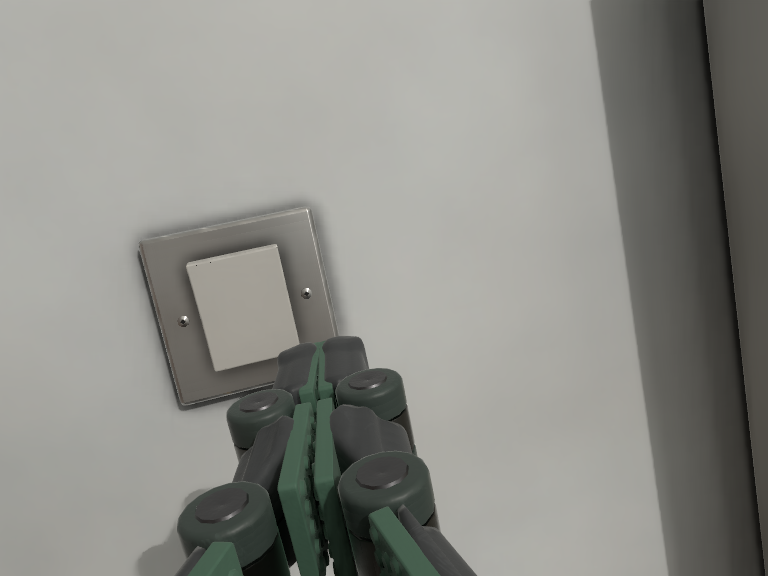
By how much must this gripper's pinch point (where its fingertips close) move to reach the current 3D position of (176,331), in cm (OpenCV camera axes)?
(-8.8, -1.0, 14.1)

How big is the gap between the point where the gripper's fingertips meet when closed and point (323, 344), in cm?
1.8

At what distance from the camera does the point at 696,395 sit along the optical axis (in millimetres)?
377

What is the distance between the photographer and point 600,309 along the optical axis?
0.36 m

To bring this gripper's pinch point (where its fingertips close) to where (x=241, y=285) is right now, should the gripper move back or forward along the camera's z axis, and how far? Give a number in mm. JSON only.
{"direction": "forward", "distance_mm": 136}

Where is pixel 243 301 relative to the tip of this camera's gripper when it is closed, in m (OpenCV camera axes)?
(-0.054, -0.025, 0.139)

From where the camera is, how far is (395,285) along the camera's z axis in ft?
1.10

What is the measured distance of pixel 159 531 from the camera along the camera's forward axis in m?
0.33

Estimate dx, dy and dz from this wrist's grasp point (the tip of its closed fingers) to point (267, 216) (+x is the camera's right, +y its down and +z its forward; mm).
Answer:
(-43, -67, 142)

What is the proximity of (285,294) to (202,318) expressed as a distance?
42mm

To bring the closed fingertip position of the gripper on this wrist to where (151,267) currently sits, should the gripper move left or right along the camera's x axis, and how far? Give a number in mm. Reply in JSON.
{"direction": "left", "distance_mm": 98}

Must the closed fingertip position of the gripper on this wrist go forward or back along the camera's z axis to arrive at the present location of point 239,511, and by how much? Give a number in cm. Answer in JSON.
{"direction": "back", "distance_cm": 6.4}

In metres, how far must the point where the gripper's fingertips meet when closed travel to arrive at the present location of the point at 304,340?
0.15

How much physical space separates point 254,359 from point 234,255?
5.4 centimetres

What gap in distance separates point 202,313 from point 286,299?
0.135 feet

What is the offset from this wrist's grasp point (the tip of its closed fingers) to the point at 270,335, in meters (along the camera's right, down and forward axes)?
(-0.042, -0.008, 0.145)

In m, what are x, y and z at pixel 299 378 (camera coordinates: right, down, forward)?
(-0.021, 0.023, 0.154)

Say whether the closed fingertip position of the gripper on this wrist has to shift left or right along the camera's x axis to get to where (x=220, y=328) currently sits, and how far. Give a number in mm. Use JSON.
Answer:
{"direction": "left", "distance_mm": 65}

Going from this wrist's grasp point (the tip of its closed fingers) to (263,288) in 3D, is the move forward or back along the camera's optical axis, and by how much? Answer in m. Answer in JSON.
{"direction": "forward", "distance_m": 0.139}

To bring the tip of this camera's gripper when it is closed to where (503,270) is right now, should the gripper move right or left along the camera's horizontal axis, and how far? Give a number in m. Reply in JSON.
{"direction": "right", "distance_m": 0.081}
